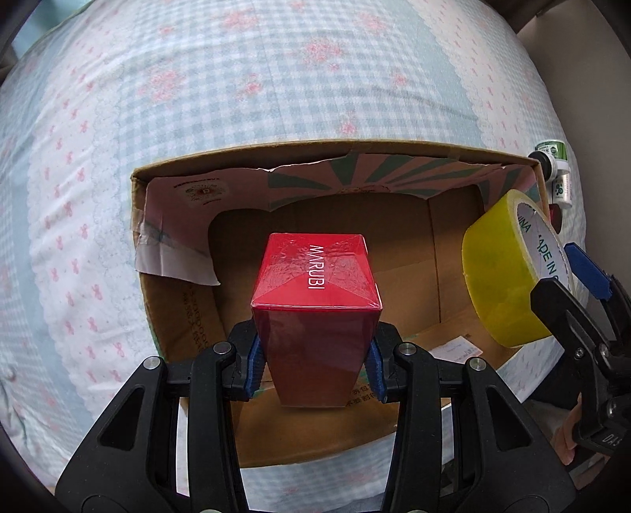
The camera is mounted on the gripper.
> depth check: the point at x=308, y=352 vs the point at x=122, y=123, which is farther
the point at x=122, y=123
> In terms of distance from the camera, does the point at x=366, y=437 exceed the point at x=455, y=253?
no
> From the camera, how far is the point at x=454, y=317, in cm?
around 22 cm
> Give the depth of the point at x=277, y=378 relative to the camera. Report lengths in cm.
around 10 cm
